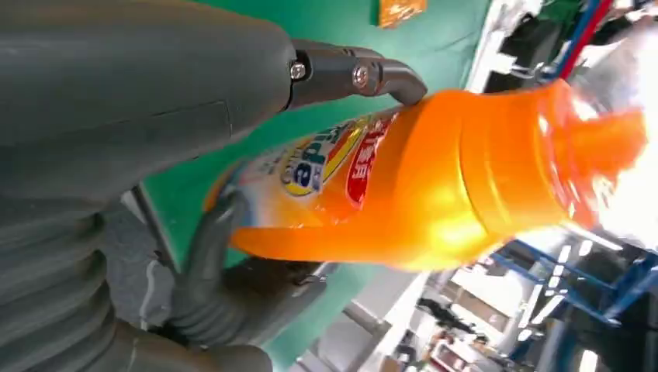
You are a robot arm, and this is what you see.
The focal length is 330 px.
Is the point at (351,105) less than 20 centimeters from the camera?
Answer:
No.
